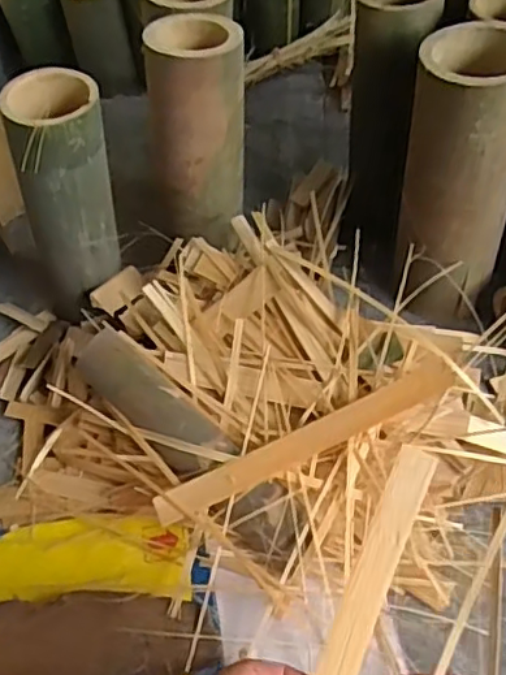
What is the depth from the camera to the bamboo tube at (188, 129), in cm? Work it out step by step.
Edges: (194, 13), (192, 236)
Actual size across the line of sight ≈ 22.5 cm
Size in the image = √((194 - 192)² + (236 - 13)²) = 223 px
Focal length ≈ 740 px
Depth = focal length · actual size / size in the image = 740 · 22.5 / 223 = 74.7 cm
